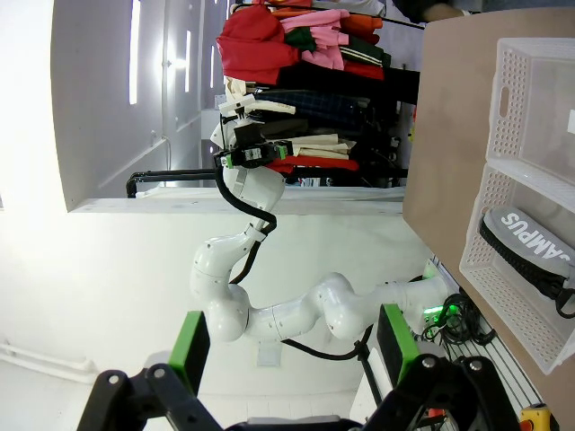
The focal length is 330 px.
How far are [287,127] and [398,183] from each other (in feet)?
4.55

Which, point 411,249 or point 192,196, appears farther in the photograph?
point 192,196

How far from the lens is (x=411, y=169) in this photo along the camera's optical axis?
90.9 cm

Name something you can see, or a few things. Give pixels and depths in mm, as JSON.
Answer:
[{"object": "pouch", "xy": [530, 238], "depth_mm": 406}]

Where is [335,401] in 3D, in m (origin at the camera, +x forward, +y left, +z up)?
(2.794, -0.450, -1.745)

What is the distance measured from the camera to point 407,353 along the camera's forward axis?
11.2 cm

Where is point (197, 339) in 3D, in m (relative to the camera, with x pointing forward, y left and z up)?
(0.133, 0.040, -0.052)

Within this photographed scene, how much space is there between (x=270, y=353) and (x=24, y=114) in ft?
8.33

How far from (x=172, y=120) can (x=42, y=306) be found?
10.585 feet

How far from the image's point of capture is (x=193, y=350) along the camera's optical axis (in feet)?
0.41

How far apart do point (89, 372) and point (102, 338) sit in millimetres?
566

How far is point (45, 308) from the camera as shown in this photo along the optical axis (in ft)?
7.25

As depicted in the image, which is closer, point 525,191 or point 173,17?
point 525,191

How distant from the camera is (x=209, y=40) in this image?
18.061ft

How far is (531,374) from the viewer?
1.307ft

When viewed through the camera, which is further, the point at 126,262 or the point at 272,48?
the point at 126,262

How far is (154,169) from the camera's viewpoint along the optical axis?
375.2 centimetres

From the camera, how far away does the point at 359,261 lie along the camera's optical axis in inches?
82.26
